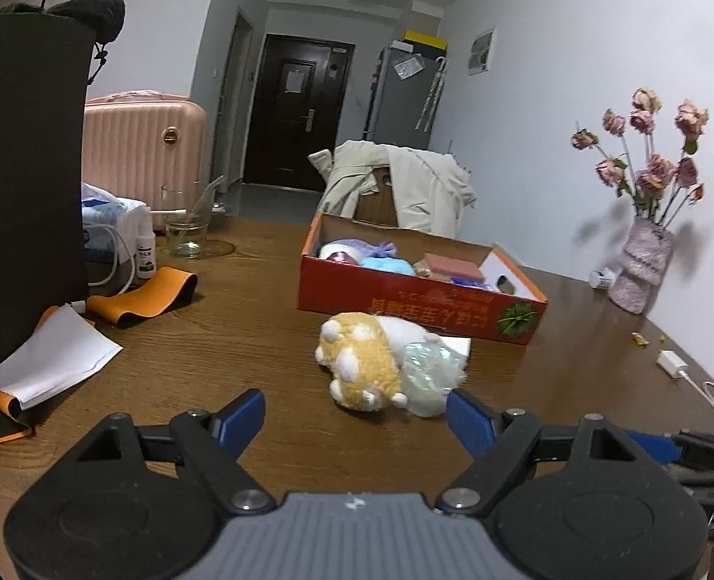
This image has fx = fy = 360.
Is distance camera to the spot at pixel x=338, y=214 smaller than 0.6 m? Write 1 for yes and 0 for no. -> 0
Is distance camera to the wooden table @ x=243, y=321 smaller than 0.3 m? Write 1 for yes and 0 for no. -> 0
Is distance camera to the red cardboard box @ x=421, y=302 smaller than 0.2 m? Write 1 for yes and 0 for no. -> 0
